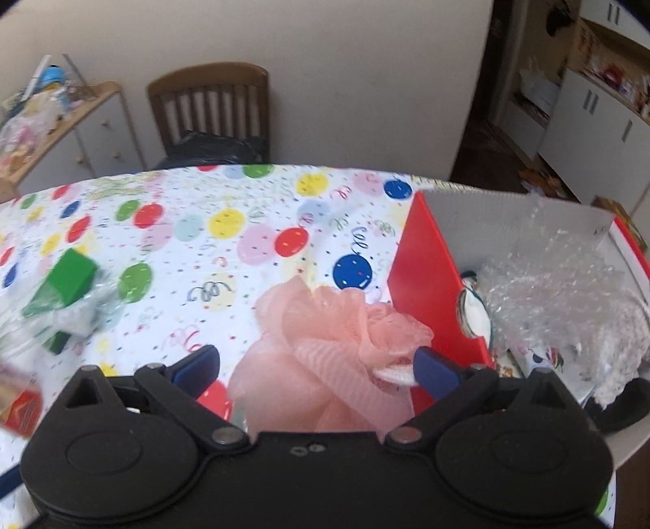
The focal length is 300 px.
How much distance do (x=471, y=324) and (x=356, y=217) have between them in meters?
0.217

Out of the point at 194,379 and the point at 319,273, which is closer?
the point at 194,379

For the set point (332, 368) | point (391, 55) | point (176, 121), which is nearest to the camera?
point (332, 368)

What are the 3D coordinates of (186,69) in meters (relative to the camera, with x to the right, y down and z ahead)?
(-0.432, -0.681, 0.751)

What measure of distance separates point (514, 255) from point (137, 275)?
39.2cm

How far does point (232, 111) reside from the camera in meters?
0.888

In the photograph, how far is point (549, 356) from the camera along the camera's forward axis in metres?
0.180

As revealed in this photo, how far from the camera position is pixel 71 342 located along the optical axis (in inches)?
9.07

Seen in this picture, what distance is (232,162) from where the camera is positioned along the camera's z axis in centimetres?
83.5

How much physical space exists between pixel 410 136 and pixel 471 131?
1.698 m

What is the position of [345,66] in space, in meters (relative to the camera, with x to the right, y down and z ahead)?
(0.092, -0.692, 0.816)

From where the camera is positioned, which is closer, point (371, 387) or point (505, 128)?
point (371, 387)

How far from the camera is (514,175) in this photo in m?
1.844

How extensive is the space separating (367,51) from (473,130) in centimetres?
198.0

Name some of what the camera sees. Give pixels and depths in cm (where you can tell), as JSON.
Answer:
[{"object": "pink mesh loofah", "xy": [325, 349]}, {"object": "bin", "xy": [430, 285], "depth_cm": 18.6}, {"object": "wooden chair", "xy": [211, 109], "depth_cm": 90.0}]

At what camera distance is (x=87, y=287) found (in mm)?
244

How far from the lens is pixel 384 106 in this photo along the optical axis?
932 millimetres

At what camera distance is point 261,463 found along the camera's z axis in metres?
0.048
